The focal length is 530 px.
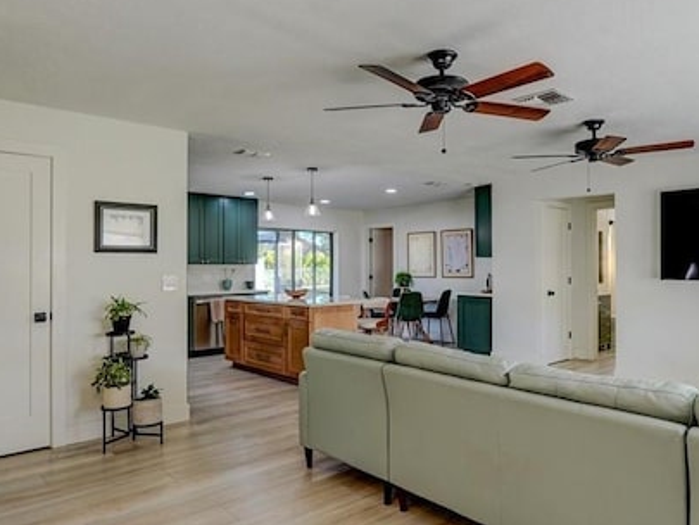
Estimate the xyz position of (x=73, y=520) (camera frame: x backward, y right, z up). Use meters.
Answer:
(-2.77, -1.39, -1.30)

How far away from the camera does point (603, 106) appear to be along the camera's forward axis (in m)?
3.61

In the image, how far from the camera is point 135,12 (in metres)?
2.37

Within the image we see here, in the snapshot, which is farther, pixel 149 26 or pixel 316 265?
pixel 316 265

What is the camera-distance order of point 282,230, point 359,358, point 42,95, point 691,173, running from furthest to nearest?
point 282,230 → point 691,173 → point 42,95 → point 359,358

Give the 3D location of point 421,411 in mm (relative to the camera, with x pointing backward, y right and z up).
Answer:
(-2602, 363, -736)

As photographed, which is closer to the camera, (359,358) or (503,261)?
(359,358)

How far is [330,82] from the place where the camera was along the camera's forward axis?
3.19 m

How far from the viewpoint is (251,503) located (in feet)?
9.53

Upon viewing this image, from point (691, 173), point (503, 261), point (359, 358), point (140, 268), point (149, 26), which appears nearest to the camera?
point (149, 26)

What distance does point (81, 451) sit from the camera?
150 inches

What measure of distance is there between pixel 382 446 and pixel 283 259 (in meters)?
7.08

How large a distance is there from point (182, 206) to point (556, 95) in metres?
3.03

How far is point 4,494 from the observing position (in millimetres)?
3107

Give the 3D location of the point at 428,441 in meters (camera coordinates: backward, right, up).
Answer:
(-2.57, 0.39, -0.87)

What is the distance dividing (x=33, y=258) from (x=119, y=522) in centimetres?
201

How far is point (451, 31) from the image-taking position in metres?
2.47

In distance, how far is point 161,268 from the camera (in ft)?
14.4

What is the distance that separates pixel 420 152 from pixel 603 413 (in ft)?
12.0

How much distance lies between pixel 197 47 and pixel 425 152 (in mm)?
2916

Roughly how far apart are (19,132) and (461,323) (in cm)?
555

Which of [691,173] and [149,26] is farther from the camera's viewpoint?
[691,173]

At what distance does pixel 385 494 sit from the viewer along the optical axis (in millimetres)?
2875
